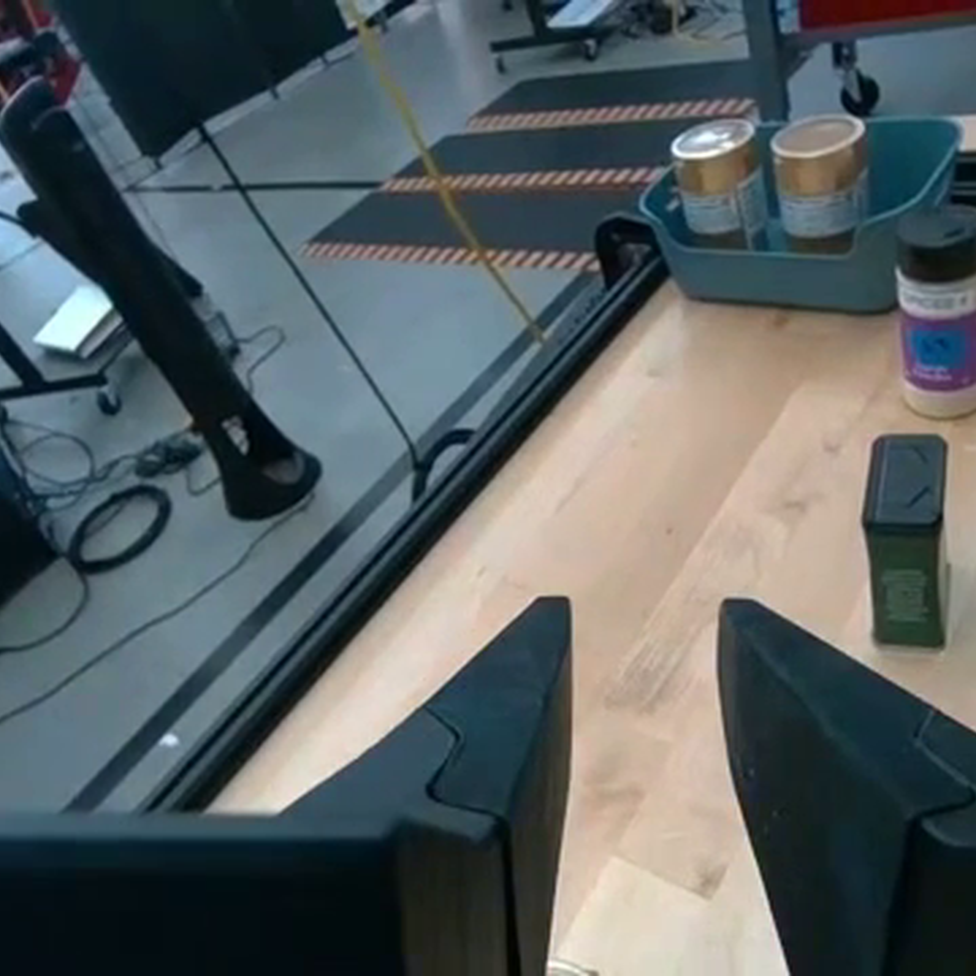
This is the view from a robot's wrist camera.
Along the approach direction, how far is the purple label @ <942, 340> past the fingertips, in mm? 371 millimetres
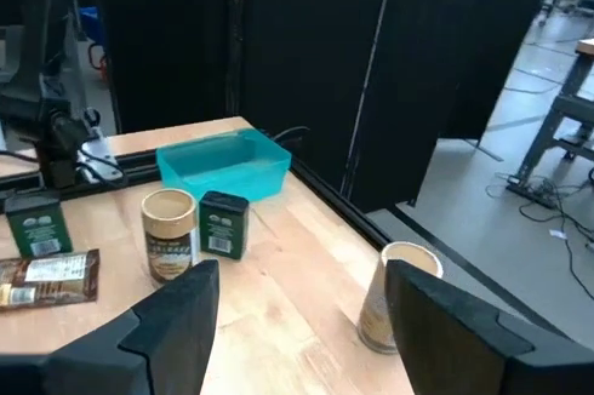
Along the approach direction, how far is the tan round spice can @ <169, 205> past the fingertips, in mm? 308 millimetres
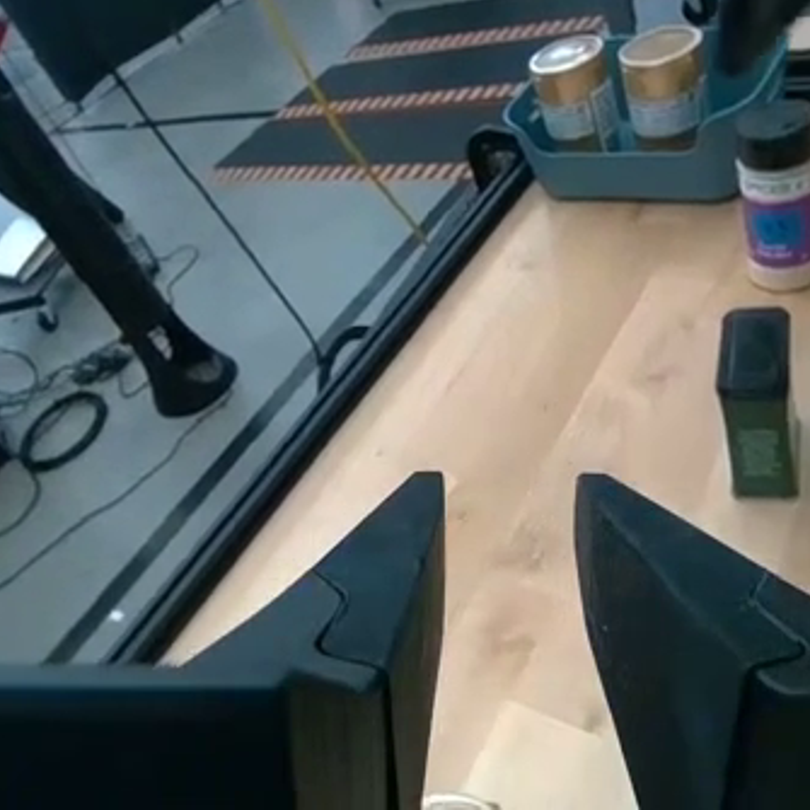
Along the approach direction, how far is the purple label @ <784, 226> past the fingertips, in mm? 372 millimetres
